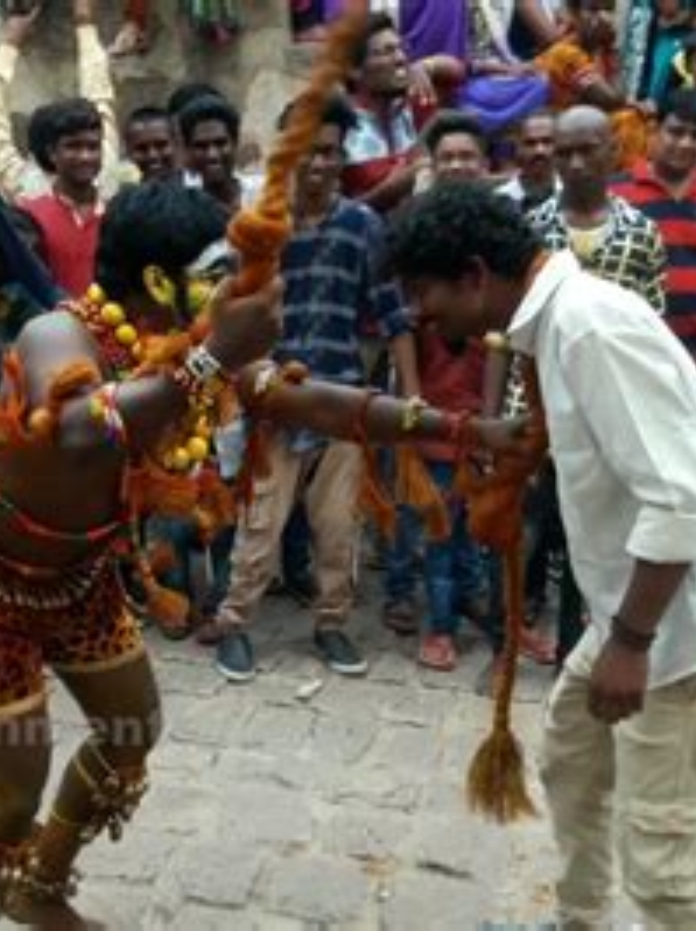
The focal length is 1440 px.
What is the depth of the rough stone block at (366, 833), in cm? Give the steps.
Opposite edges: (321, 831), (410, 836)
Real size: about 25.9 cm
Size in the image = sqrt((410 - 321)^2 + (836 - 831)^2) = 89 px
Depth = focal length * real size / size in the image = 1440 * 25.9 / 89 = 419.1 cm
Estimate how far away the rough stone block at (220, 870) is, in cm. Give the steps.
Opposite edges: (178, 874), (258, 874)
Real size: about 22.0 cm
Size in the image = 258 - 178 = 80 px
Depth = focal length * real size / size in the image = 1440 * 22.0 / 80 = 396.0 cm
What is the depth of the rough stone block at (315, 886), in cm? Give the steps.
Opposite edges: (263, 882), (369, 897)
Real size: about 28.7 cm
Size in the image = sqrt((369 - 263)^2 + (897 - 882)^2) = 107 px
Depth = focal length * real size / size in the image = 1440 * 28.7 / 107 = 386.2 cm
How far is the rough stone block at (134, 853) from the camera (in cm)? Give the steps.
Opposite edges: (83, 851), (173, 855)
Real size: about 25.2 cm
Size in the image = sqrt((173 - 83)^2 + (855 - 851)^2) = 90 px
Depth = focal length * real size / size in the image = 1440 * 25.2 / 90 = 403.2 cm
